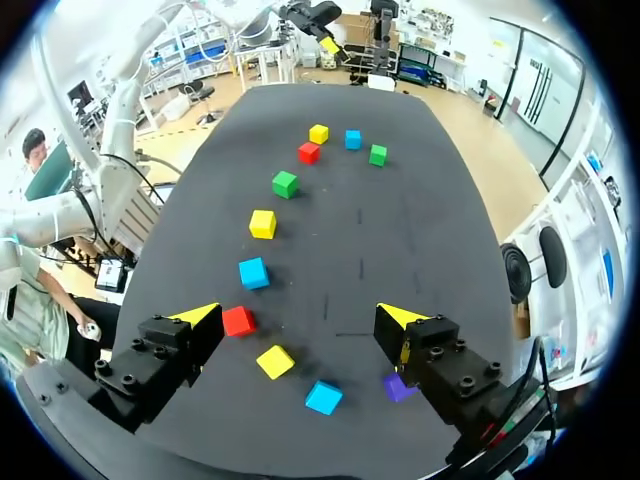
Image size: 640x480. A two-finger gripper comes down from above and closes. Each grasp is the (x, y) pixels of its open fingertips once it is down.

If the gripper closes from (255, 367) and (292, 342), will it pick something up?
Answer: Yes

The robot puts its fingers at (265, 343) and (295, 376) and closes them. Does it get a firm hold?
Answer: Yes

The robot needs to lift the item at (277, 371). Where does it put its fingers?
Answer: [[262, 373], [295, 347]]

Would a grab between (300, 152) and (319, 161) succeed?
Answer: Yes

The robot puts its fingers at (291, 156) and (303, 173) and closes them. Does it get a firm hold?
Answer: No

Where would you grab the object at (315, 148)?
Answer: [[295, 162], [324, 155]]

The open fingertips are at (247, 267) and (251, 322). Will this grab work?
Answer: No

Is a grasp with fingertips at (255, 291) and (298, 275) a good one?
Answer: No

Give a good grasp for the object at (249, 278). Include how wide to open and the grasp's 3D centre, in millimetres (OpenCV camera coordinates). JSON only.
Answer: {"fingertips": [[238, 282], [275, 272]], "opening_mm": 53, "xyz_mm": [-67, 59, 275]}

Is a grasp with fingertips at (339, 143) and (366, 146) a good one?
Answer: Yes

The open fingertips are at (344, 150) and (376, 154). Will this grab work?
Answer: No

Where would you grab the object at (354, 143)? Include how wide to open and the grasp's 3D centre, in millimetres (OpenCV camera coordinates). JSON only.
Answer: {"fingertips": [[340, 142], [364, 144]], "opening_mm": 52, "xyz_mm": [99, -196, 423]}

